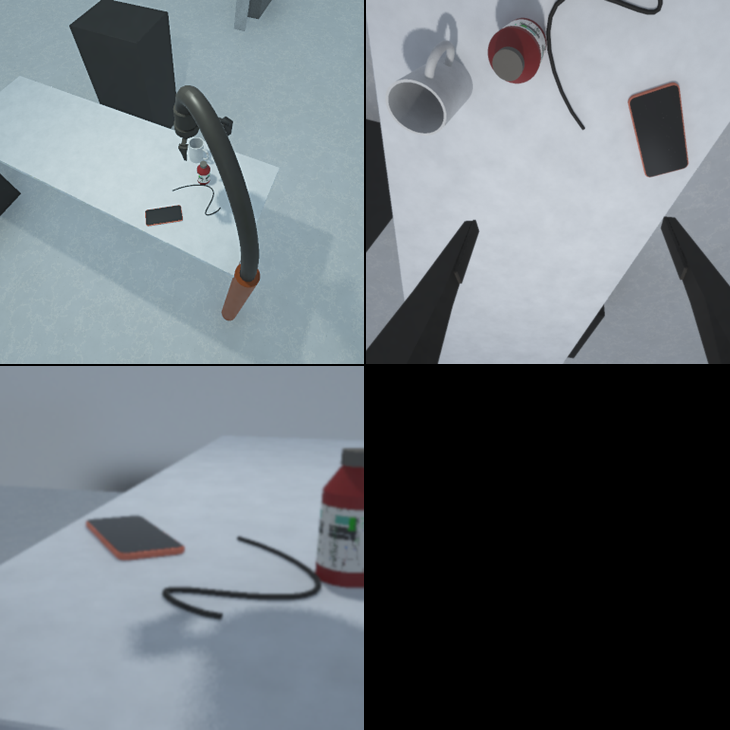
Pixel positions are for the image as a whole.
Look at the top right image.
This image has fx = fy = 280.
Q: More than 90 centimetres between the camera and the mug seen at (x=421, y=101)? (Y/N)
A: N
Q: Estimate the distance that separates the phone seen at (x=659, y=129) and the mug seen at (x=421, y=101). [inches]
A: I get 13.8 inches.
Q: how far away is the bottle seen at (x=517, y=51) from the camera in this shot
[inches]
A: It's about 10.9 inches away.
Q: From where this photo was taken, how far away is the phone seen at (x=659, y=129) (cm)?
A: The camera is 41.8 centimetres from the phone seen at (x=659, y=129).
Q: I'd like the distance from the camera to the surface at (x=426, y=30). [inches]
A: Approximately 14.8 inches.
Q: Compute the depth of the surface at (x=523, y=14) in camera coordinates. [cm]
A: 35.3 centimetres.
